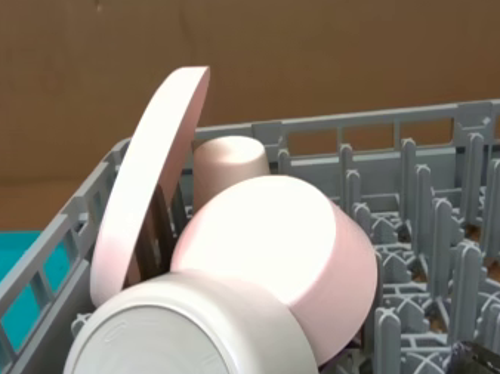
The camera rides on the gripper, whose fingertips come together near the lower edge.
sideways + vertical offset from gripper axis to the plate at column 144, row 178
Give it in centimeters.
To line the gripper up with the plate at column 144, row 178 in its own frame, it should move 3.8 centimeters to the left and 2.9 centimeters down.

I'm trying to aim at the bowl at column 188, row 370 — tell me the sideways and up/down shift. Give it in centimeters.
The move is 1.0 centimeters to the left and 6.8 centimeters down.

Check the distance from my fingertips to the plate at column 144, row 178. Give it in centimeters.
Around 17.1 centimeters to the plate at column 144, row 178.

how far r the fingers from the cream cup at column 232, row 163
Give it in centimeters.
26.9 centimeters, roughly.

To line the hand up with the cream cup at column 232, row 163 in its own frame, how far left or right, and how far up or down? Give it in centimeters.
To center the cream cup at column 232, row 163 on the tool axis, the gripper moves 1.3 centimeters to the right and 5.9 centimeters down.

